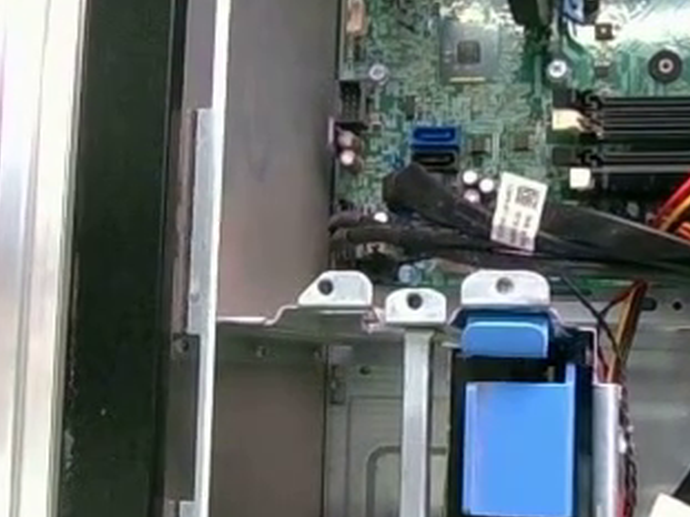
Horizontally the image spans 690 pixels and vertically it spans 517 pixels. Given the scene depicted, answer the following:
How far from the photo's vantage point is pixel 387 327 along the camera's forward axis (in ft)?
0.60

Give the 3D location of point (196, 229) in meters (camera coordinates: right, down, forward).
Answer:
(-0.028, -0.005, 0.178)

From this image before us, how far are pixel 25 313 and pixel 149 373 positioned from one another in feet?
0.74

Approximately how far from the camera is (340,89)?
0.33 m

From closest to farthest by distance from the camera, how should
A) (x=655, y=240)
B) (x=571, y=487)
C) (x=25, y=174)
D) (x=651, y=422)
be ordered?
(x=571, y=487), (x=655, y=240), (x=651, y=422), (x=25, y=174)

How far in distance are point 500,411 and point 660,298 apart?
0.16 meters

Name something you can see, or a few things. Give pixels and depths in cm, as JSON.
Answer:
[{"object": "disk", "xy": [511, 449], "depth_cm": 16.6}]

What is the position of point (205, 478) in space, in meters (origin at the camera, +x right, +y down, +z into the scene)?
(-0.026, 0.042, 0.173)

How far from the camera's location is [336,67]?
1.091 feet

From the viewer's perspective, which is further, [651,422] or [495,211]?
[651,422]

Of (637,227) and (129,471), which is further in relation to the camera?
(637,227)

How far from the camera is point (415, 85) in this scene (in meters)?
0.33

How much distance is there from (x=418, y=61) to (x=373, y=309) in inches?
6.77

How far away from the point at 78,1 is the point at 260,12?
156 millimetres

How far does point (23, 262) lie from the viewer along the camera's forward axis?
0.38m

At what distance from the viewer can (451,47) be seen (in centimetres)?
32.5

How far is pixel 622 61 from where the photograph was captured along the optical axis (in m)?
0.31

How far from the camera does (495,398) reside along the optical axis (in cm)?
16.8
